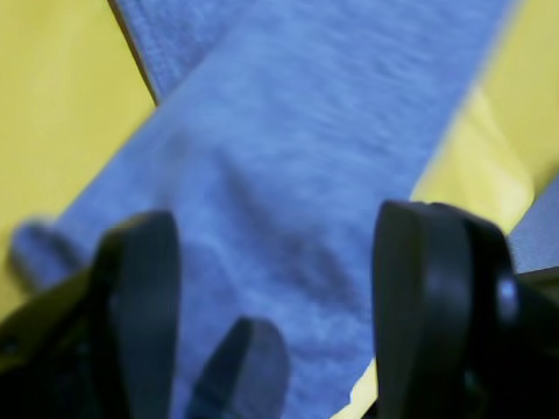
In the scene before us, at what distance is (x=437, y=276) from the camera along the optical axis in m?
0.08

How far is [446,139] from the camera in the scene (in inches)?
9.77

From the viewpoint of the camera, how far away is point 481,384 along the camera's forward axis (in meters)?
0.08

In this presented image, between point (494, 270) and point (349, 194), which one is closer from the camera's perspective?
point (494, 270)

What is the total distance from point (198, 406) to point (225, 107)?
92 millimetres

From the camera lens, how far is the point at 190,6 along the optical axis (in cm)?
21.0

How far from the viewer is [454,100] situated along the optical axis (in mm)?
252

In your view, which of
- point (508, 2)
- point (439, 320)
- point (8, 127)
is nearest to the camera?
point (439, 320)

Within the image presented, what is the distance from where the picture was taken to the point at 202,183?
0.19m

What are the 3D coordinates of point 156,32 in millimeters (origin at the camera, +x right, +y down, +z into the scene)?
(-37, -54, 202)

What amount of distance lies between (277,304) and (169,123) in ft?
0.21

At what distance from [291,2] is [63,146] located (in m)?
0.10

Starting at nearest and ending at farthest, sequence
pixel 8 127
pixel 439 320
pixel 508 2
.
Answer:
pixel 439 320 < pixel 8 127 < pixel 508 2

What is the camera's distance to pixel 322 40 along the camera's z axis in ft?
0.75

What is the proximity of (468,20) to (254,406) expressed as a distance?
0.576 feet

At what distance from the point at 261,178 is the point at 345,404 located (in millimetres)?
75

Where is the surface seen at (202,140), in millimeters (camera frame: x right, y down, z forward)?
(-23, -21, 197)

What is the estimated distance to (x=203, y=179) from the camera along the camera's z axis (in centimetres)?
19.3

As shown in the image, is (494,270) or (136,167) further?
(136,167)

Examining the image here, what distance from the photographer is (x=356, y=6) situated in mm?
238

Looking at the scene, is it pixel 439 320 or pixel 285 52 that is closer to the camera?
pixel 439 320

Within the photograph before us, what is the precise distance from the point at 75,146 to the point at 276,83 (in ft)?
0.23

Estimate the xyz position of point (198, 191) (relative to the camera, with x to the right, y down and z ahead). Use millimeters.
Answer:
(-24, -5, 192)
